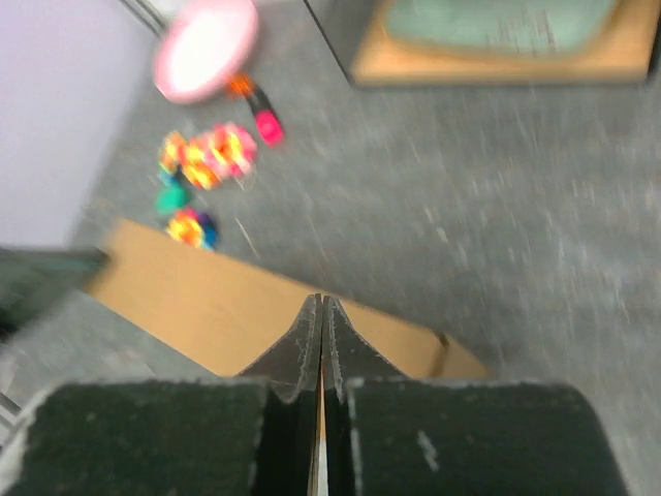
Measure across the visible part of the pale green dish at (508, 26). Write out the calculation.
Actual size ≈ 20.8 cm
Edge pixels: (385, 27), (602, 27)
Size in the image = 602 − 385 = 217 px
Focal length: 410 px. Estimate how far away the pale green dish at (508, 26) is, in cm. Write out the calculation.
Depth = focal length × actual size / size in the image = 410 × 20.8 / 217 = 39.3 cm
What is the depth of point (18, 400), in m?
0.585
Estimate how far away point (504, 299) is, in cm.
33.9
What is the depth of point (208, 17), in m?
0.664
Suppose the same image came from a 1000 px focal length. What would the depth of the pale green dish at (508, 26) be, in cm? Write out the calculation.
Depth = focal length × actual size / size in the image = 1000 × 20.8 / 217 = 95.9 cm
